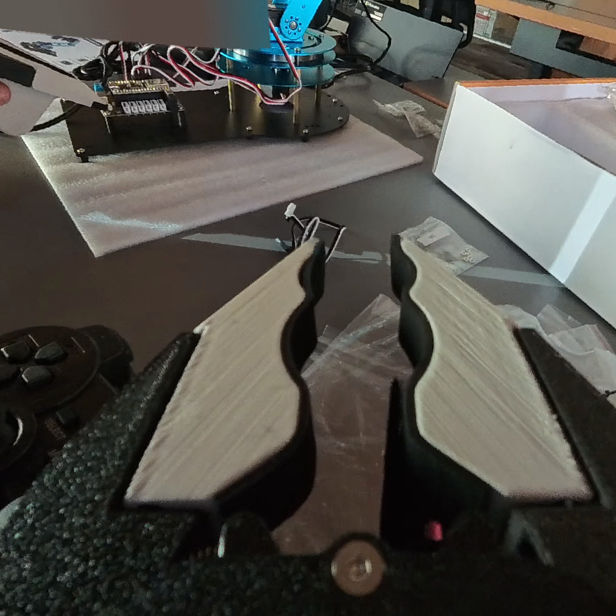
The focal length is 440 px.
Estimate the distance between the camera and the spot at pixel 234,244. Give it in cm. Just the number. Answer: 32.5
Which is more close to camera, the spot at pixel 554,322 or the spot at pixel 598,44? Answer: spot at pixel 554,322
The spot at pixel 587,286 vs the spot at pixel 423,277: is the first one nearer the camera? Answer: No.
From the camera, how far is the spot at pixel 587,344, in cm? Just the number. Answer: 24.2
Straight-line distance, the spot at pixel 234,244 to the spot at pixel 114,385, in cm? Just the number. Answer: 14.7
